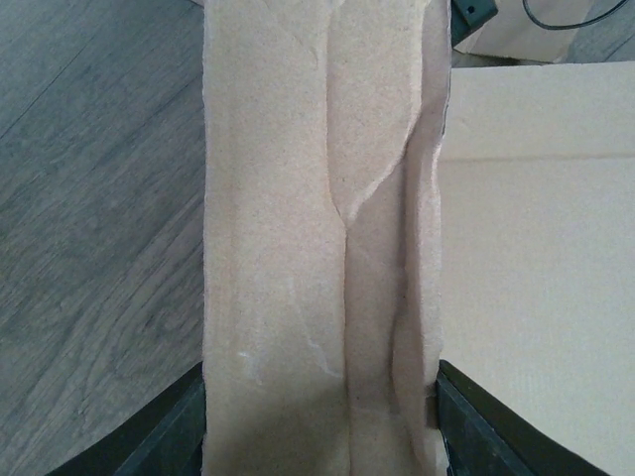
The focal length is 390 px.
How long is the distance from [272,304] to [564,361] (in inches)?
8.97

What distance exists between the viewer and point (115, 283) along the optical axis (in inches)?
10.40

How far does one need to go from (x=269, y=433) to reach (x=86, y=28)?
1.078 ft

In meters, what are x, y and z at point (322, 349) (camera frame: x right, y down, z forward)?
(0.000, 0.025, 0.088)

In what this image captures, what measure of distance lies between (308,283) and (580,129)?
256mm

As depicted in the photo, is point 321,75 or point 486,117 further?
point 486,117

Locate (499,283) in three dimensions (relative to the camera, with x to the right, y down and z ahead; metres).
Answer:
(0.115, 0.027, 0.250)

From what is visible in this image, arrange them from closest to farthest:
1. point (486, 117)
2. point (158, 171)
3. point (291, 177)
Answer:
point (291, 177), point (486, 117), point (158, 171)

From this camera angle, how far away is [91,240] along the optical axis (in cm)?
26.8

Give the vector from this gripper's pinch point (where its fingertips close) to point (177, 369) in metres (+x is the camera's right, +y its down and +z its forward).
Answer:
(-0.096, 0.050, 0.161)

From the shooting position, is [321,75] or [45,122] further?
[45,122]

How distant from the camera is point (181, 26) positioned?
0.931 ft

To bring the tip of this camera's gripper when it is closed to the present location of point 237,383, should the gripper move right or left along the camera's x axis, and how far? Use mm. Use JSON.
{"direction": "left", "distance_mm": 19}

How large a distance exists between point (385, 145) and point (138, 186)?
23.3 cm

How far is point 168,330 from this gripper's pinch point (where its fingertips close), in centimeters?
19.6

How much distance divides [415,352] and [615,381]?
0.229 meters

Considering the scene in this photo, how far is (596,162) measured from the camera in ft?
0.842

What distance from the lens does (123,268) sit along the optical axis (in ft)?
0.870

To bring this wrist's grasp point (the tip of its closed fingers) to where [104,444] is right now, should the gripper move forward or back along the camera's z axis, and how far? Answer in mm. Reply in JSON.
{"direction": "back", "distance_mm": 36}

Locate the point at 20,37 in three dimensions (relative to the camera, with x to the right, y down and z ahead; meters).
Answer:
(-0.225, -0.153, 0.288)

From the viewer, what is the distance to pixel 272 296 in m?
0.086

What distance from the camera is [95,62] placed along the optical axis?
0.929 ft

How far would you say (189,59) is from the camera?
281 mm

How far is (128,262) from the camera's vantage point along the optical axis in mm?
265

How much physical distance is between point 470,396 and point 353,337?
0.090 feet

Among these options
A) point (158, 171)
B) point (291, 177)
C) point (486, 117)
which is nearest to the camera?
point (291, 177)
